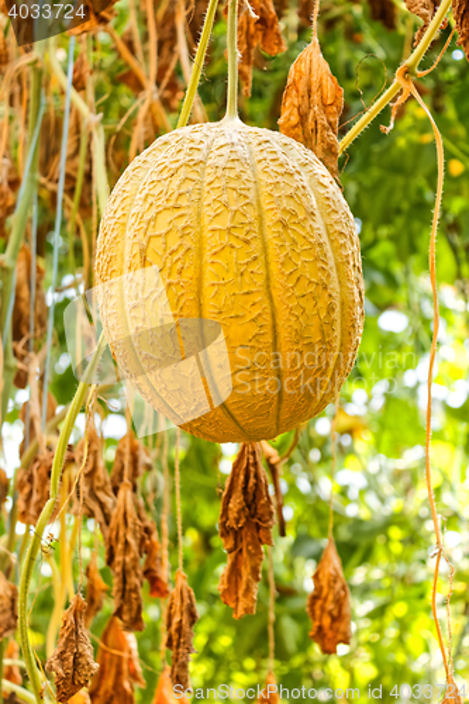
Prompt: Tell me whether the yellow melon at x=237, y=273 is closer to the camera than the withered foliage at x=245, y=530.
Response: yes

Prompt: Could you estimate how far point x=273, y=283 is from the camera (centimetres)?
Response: 57.2 centimetres

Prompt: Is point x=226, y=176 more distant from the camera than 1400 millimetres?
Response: no

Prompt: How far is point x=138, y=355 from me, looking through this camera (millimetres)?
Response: 598 millimetres

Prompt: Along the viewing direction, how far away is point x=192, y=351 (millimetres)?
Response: 578 millimetres

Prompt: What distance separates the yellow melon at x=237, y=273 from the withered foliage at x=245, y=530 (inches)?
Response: 8.8 inches

